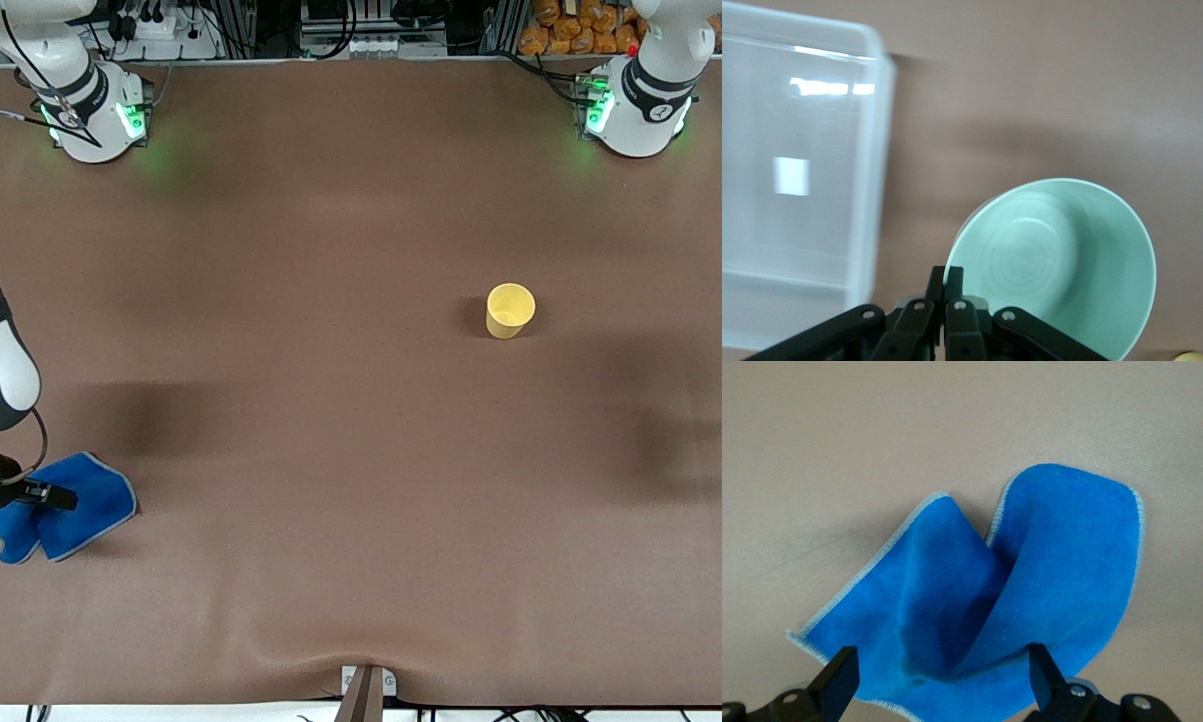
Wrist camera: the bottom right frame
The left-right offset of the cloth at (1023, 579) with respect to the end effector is 0.041 m to the right.
